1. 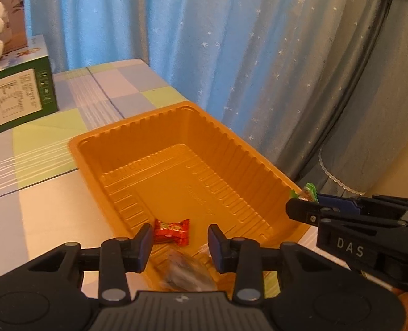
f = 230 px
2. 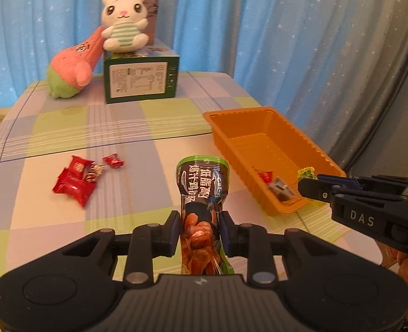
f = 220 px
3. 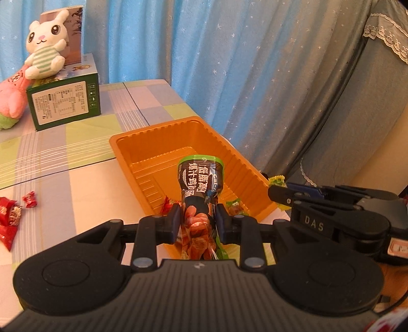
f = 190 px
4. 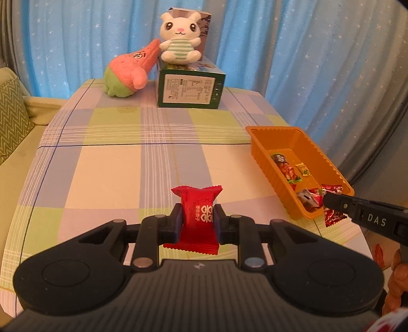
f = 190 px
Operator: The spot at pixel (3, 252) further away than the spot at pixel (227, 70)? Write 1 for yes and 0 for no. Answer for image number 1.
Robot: 0
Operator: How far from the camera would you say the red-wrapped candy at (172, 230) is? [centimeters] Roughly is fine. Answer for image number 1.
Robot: 25 cm.
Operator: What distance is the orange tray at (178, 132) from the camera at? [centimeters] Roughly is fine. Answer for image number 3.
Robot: 42 cm.
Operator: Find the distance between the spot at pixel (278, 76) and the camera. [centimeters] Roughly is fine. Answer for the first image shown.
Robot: 93 cm.
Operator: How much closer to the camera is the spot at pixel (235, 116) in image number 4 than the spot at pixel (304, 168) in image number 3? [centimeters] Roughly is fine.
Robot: 53 cm.
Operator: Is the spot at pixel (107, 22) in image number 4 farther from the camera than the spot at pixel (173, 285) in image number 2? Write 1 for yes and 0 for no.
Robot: 1
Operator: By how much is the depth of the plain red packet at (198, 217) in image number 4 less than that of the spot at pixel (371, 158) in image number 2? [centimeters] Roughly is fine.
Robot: 85 cm.
